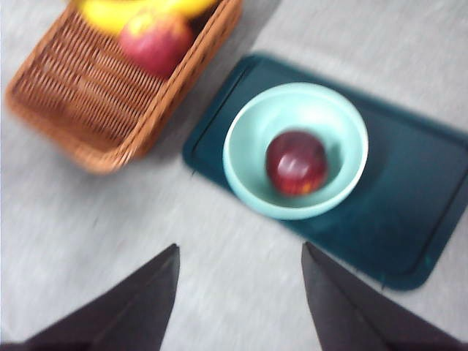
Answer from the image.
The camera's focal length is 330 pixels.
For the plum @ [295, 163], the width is 0.053m.
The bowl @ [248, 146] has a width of 0.121m.
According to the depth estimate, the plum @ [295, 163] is 0.281m from the camera.
